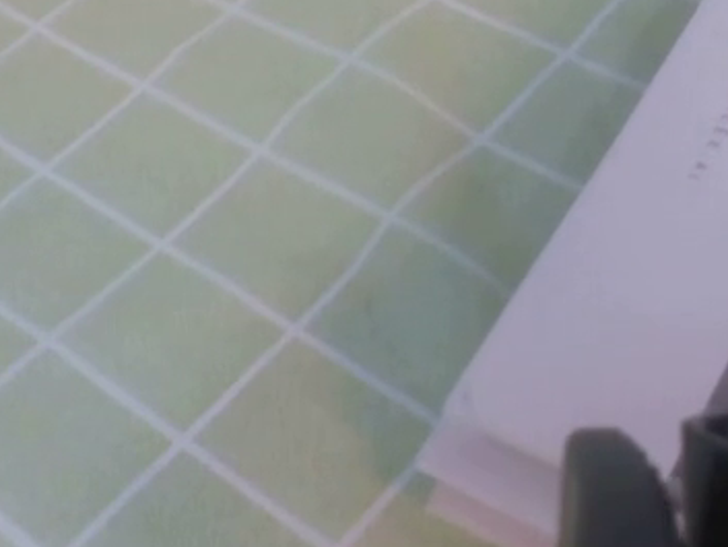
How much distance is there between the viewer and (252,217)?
329 mm

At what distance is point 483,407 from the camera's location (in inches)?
9.73

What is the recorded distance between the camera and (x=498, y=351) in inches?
10.04

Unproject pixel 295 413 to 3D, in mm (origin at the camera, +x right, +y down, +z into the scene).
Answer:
(-16, 33, 289)

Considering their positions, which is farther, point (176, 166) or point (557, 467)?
point (176, 166)

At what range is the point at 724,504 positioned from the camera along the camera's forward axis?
0.110 meters

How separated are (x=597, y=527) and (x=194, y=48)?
0.993ft

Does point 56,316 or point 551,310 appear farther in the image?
point 56,316

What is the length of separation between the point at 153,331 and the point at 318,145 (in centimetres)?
7.2

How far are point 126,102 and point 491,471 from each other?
0.565 ft

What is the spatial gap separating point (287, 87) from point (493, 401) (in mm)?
144

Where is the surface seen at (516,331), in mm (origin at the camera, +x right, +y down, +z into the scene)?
(32, 12, 258)

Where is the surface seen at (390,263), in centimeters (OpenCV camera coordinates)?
(0.7, -0.3, 31.4)

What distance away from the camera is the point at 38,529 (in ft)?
0.910

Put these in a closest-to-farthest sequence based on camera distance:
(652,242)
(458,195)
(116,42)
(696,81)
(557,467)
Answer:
(557,467)
(652,242)
(696,81)
(458,195)
(116,42)

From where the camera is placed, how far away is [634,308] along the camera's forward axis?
25.8 cm

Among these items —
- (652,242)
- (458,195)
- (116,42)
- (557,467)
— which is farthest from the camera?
(116,42)

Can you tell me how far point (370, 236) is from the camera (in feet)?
1.050

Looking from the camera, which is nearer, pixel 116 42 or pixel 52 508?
pixel 52 508

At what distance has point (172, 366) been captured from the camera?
0.989ft

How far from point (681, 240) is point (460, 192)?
73 mm

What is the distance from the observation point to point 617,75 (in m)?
0.345

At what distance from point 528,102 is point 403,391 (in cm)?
9.9
